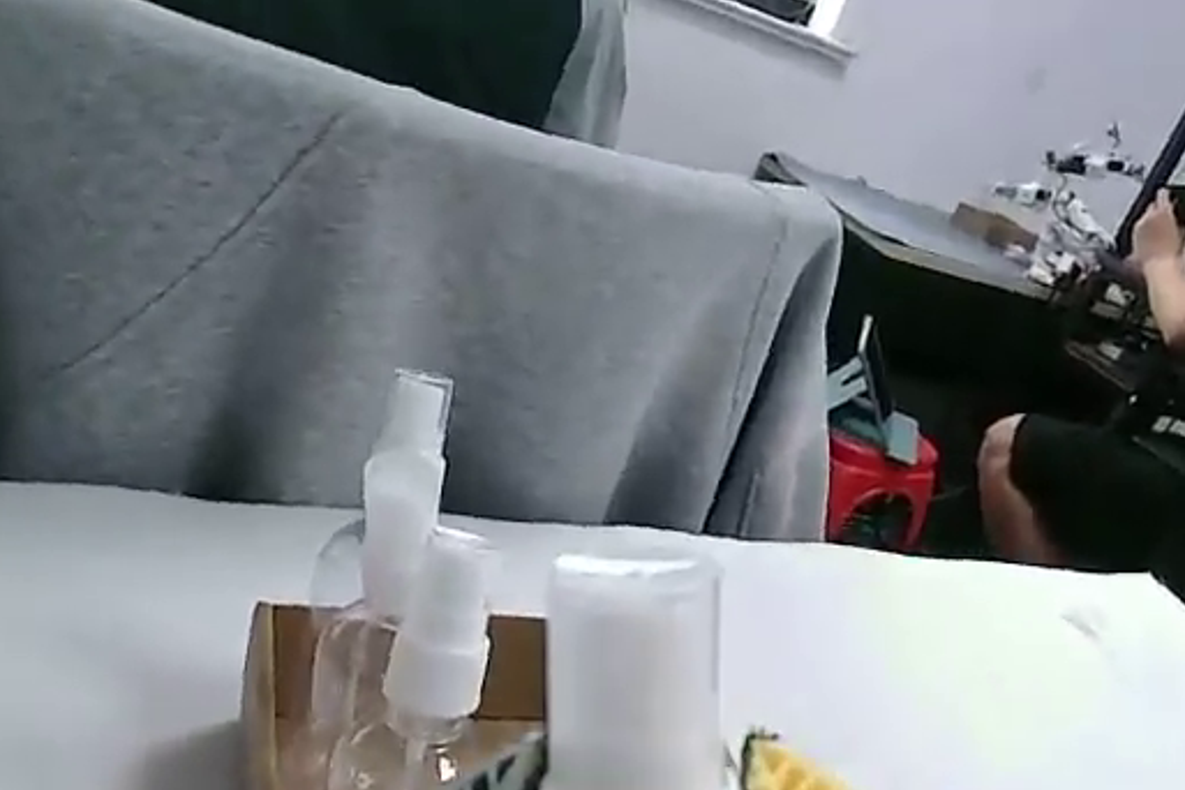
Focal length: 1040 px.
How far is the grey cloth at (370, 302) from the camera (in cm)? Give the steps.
Real size ≈ 19.6 cm
Edges: (355, 505), (386, 86)
Apparent size = √((386 − 355)² + (505 − 86)²) = 420 px
Depth = focal length × real size / apparent size = 1040 × 19.6 / 420 = 48.5 cm
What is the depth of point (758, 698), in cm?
48.6
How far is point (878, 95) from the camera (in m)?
2.478
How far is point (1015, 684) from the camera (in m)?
0.564
